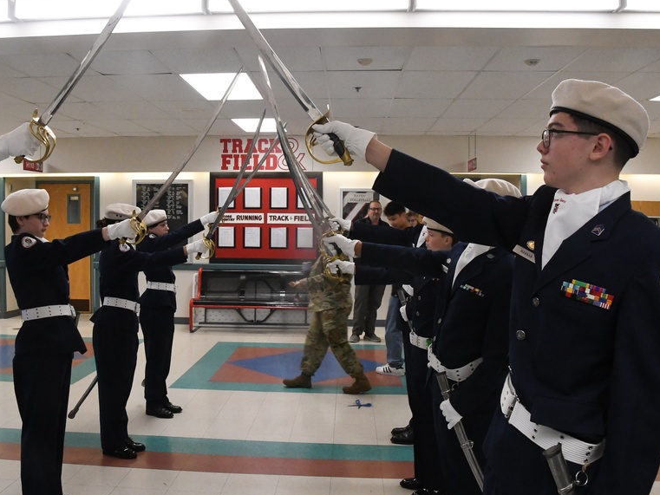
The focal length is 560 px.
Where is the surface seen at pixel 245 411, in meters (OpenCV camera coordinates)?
(-0.73, 1.42, 4.78)

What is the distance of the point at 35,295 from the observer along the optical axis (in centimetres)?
289

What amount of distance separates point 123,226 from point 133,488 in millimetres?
1686

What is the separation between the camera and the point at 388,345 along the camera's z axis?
6169mm

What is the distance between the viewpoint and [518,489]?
1.34 metres

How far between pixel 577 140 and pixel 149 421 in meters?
4.11

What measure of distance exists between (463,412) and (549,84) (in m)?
4.31

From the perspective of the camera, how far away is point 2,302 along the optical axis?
927 centimetres

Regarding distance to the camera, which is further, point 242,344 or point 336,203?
point 336,203

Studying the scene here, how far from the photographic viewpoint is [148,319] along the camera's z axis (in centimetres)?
456

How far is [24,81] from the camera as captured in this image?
5.30 metres

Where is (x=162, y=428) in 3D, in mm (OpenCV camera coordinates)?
(-1330, 1439, 4334)

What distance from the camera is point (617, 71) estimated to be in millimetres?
5051

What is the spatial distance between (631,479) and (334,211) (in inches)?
312

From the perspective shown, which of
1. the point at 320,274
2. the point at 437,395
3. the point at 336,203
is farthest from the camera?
the point at 336,203

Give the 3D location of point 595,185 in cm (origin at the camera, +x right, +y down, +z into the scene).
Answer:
(64, -15, 139)

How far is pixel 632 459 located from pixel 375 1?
10.6 feet

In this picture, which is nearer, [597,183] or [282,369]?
[597,183]

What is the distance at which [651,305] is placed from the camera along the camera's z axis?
1230 mm

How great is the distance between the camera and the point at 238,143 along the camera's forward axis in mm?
8898

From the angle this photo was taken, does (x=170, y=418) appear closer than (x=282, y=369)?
Yes

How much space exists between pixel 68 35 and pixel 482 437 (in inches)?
146

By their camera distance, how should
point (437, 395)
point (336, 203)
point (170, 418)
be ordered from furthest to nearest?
1. point (336, 203)
2. point (170, 418)
3. point (437, 395)
